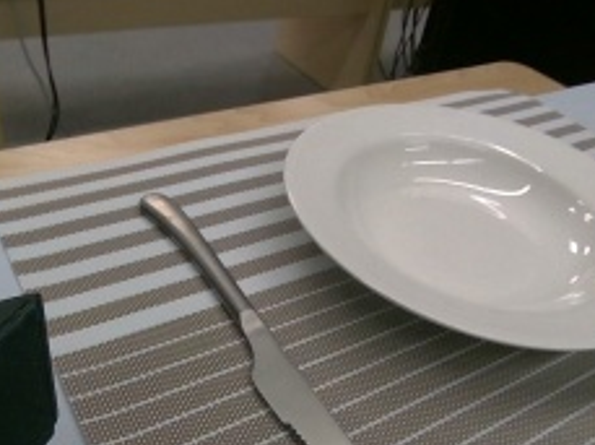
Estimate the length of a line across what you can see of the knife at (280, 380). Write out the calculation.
Physical size ≈ 1.9 cm
Edge pixels: (261, 395), (294, 370)
Size in the image = √((294 - 261)² + (395 - 370)²) = 41 px
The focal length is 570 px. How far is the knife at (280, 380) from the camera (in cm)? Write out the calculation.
Depth = focal length × physical size / size in the image = 570 × 1.9 / 41 = 26.4 cm
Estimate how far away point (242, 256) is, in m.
0.30
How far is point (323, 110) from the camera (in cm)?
48.2
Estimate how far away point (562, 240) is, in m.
0.33
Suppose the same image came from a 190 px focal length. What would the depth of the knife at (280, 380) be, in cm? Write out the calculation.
Depth = focal length × physical size / size in the image = 190 × 1.9 / 41 = 8.8 cm
